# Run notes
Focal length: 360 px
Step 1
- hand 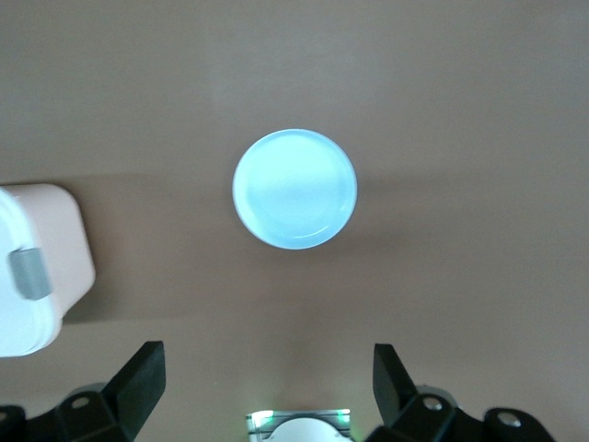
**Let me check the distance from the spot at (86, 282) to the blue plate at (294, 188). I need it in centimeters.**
37.1cm

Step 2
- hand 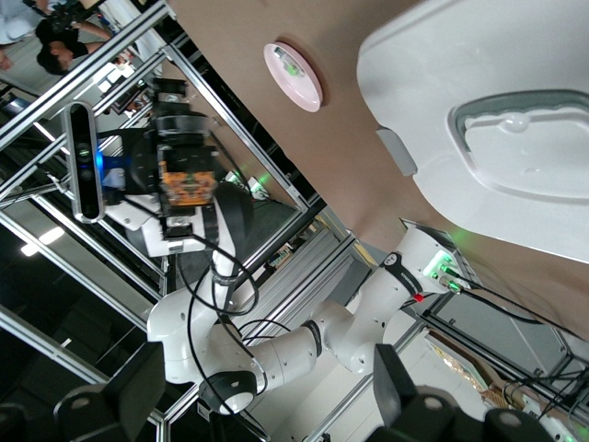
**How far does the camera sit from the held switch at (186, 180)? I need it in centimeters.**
32.4cm

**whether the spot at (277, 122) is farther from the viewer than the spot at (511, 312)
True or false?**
True

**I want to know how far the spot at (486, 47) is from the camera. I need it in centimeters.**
21.7cm

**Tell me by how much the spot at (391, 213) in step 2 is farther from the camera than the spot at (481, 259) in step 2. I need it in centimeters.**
22.9cm

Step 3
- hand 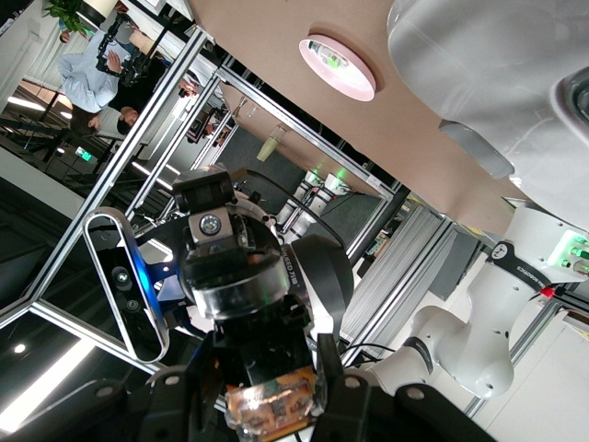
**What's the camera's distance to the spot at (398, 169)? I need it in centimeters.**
123.1cm

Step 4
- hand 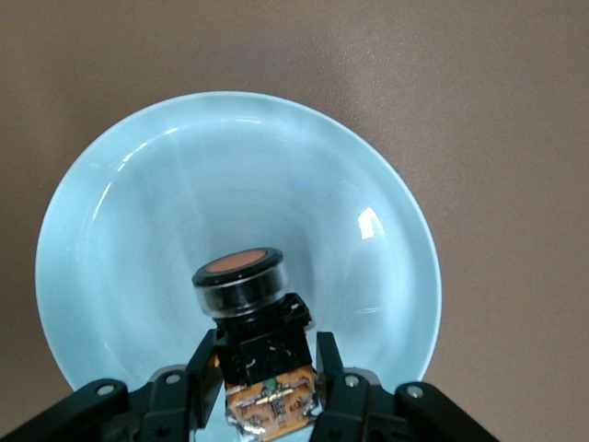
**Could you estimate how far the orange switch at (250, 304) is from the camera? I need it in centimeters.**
12.5cm

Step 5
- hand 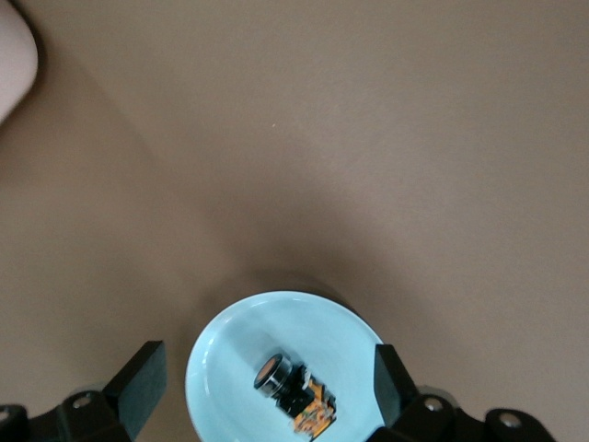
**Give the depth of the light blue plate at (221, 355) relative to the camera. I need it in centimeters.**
31.4cm

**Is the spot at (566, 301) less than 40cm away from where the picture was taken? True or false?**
True

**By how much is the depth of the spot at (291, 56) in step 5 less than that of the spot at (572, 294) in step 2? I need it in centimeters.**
34.6cm

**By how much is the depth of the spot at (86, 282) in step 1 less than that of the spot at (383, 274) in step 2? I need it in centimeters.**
34.6cm

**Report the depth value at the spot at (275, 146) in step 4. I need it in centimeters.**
15.6cm

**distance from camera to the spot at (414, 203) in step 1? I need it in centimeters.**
55.3cm

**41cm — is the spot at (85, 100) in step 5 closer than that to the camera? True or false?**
True

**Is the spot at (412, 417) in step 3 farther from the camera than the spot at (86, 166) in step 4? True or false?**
False

